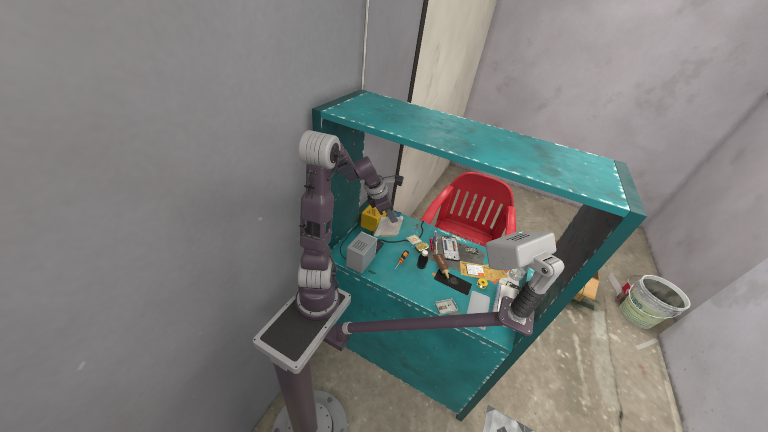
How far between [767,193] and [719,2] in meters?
1.429

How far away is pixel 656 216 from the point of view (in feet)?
9.651

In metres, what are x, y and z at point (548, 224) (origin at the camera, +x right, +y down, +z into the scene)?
(1.711, 0.088, 2.969)

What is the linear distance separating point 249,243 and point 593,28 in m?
3.209

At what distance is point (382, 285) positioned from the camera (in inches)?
47.41

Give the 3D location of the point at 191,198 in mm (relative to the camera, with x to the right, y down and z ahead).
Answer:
(-429, -39, 636)

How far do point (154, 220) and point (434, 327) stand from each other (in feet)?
2.032

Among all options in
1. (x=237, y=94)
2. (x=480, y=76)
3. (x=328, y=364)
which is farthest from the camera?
(x=480, y=76)

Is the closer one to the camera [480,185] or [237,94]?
[237,94]

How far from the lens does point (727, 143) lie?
7.870 ft

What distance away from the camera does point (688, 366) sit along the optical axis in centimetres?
173.2

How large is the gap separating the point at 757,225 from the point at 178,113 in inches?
122.87

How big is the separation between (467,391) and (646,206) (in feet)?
9.862

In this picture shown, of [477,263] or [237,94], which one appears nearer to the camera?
[237,94]

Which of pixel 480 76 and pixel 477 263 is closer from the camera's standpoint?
pixel 477 263

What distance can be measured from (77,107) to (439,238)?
131.3 centimetres

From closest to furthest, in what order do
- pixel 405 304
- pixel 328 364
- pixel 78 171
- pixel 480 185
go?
pixel 78 171
pixel 405 304
pixel 328 364
pixel 480 185

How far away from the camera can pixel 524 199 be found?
3292mm

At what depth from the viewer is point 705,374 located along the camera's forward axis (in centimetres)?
161.3

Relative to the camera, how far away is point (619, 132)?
2.750m

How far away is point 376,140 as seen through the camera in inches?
55.40

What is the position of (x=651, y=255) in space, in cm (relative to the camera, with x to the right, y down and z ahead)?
(259.3, 38.3, 276.7)

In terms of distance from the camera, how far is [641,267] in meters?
2.619
